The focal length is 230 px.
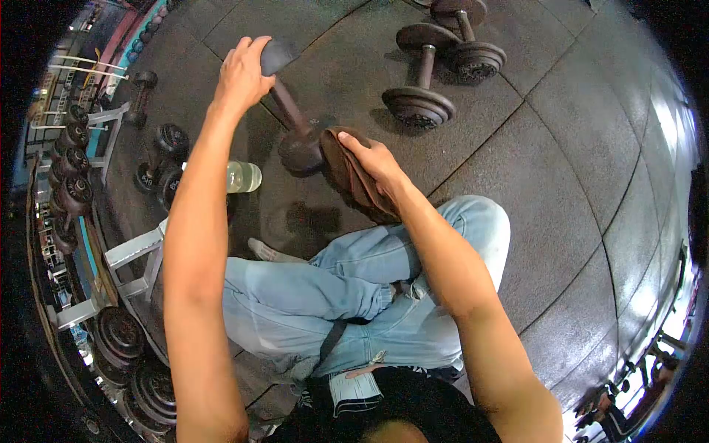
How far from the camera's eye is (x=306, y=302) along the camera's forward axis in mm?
417

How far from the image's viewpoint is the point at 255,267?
411mm

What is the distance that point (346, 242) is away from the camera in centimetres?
48.8

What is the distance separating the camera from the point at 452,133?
1.454ft

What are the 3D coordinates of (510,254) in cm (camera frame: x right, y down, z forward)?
(37.4, 8.2, 46.4)

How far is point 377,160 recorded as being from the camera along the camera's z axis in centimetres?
34.5

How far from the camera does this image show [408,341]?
1.245 ft

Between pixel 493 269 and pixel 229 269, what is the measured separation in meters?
0.481

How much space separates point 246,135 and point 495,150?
0.606 metres

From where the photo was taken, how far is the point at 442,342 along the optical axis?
0.371 meters

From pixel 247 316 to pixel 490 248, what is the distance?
44.7 centimetres

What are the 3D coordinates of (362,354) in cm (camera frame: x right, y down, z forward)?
(0.9, 25.7, 38.6)

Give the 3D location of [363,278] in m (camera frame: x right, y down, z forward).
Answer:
(0.010, 0.119, 0.461)

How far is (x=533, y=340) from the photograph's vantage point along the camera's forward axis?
0.484 metres

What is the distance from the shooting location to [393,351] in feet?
1.231
